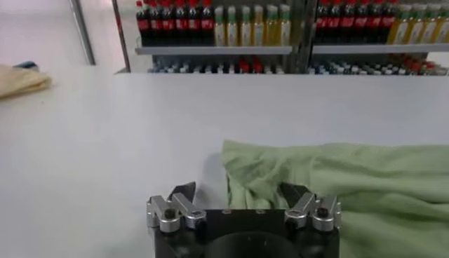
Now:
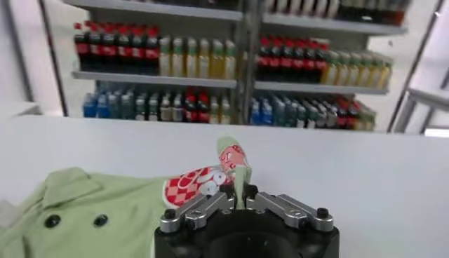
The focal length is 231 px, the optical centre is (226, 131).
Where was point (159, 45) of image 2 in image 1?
[214, 15]
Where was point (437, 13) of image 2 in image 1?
out of view
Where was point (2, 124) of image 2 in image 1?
[106, 80]
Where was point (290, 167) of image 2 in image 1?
[382, 107]
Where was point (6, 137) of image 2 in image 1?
[114, 89]
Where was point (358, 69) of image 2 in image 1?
[436, 23]
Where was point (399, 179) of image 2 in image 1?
out of view
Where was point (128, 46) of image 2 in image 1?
[185, 18]
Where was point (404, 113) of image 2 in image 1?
out of view
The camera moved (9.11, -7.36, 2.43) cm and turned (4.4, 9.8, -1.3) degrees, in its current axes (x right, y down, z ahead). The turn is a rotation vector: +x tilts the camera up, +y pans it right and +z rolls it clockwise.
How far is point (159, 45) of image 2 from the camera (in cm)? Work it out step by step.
Same point in image 1: (214, 15)
Lens distortion: small
Corrected for the turn = (214, 15) rotated by (-4.4, -9.8, 1.3) degrees = (177, 33)
Parallax in x = 177 - 159 = 18 px
Pixels from centre = 177 - 226 = -49 px
Depth = (focal length * move right - pixels from centre * move ahead) / parallax = (231 * 9.11 - (-49) * 2.43) / 18 = (2104.41 - (-119.07)) / 18 = 2223.48 / 18 = 123.5 cm
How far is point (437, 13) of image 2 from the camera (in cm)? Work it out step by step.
Same point in image 1: out of view, so can't triangulate
Depth: about 117.5 cm
